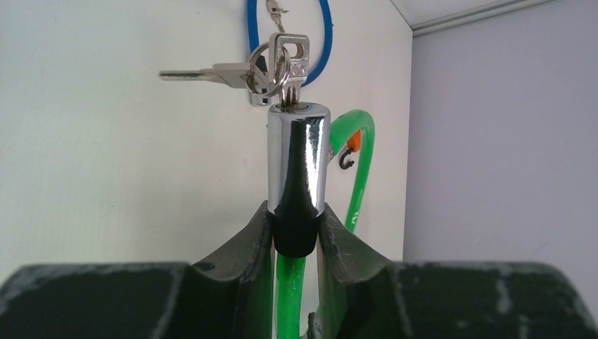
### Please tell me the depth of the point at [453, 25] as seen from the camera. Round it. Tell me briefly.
Roughly 33 inches.

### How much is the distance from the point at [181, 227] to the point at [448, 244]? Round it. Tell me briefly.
28 inches or so.

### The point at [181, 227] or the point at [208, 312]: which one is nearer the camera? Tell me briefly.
The point at [208, 312] is closest.

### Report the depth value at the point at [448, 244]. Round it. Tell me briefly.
The camera is 32 inches from the point at [448, 244].

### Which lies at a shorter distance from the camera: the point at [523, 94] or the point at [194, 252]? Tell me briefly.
The closer one is the point at [194, 252].

